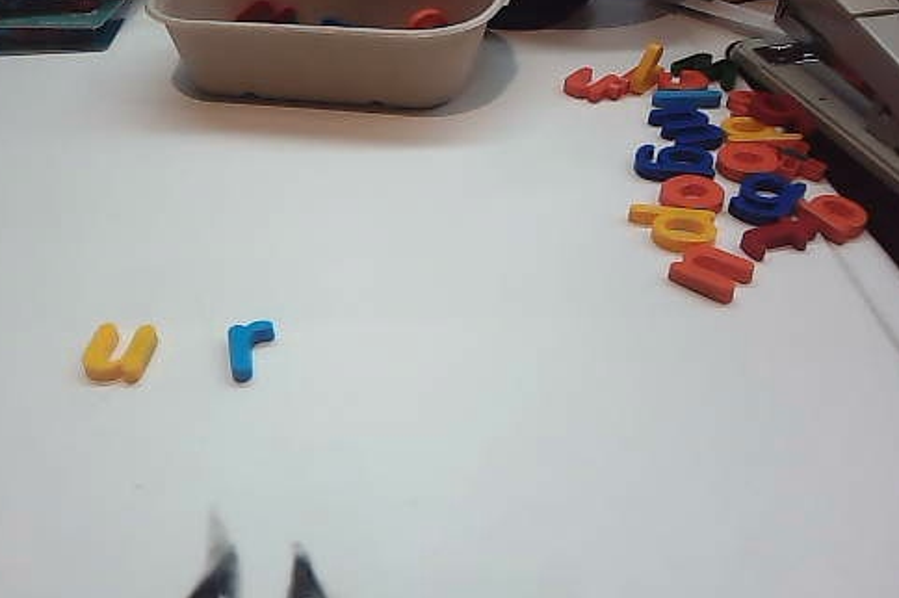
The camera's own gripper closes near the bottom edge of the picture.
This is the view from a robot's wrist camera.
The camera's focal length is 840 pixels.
The approach-axis offset between the TCP and the stapler at (846, 58) is 30.6 cm.
The left-right offset of the stapler at (846, 58) with respect to the end effector is 22.7 cm right.
